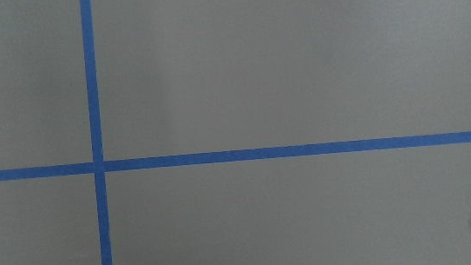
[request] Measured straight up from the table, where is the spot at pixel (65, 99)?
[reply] Its height is 0.0 cm.
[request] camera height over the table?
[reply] The camera is at 38.1 cm.
